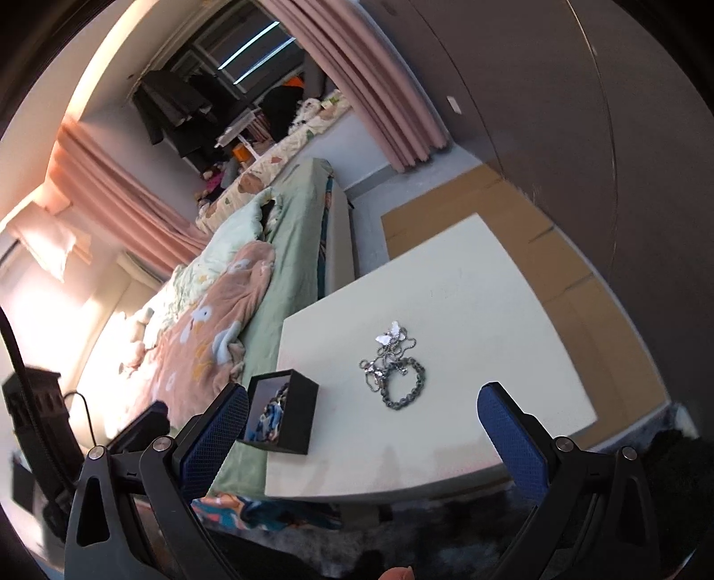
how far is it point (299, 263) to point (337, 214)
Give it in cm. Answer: 63.4
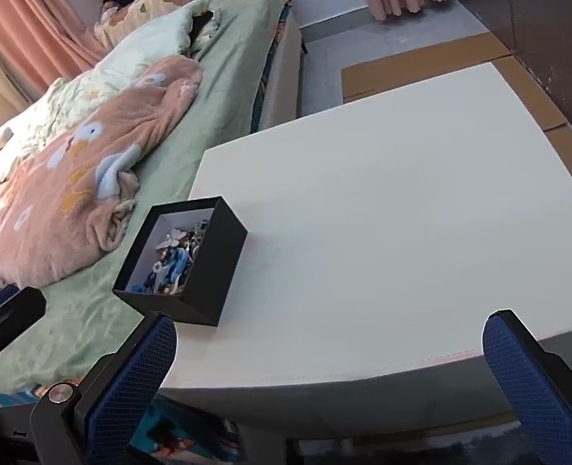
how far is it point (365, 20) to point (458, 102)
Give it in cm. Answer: 157.2
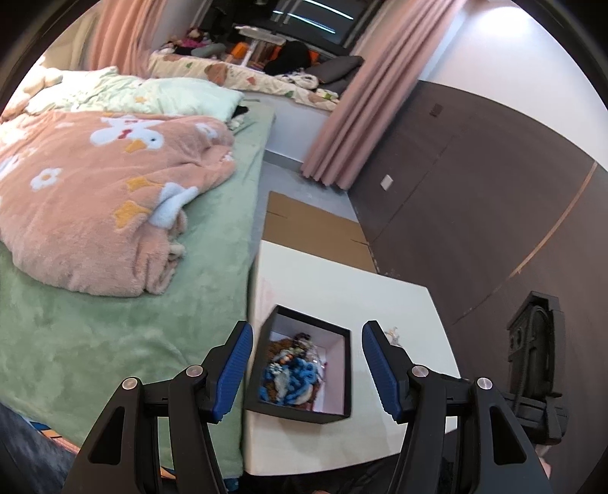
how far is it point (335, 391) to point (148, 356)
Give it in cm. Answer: 22.2
